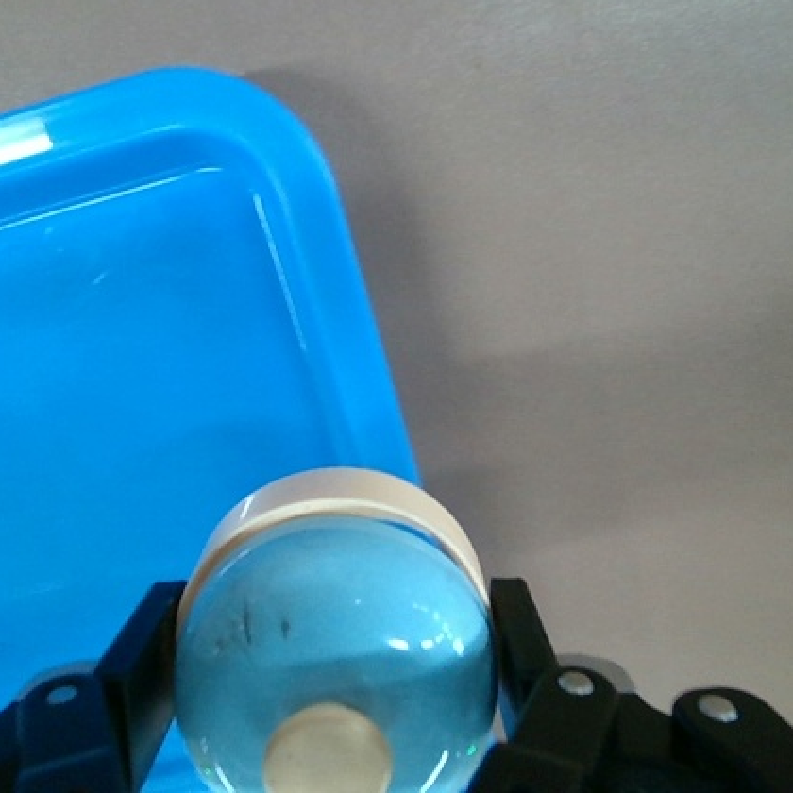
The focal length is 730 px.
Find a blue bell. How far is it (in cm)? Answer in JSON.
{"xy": [327, 595], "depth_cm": 12.0}
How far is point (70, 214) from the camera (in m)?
0.203
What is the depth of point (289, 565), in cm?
12.3
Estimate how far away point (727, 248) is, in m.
0.206
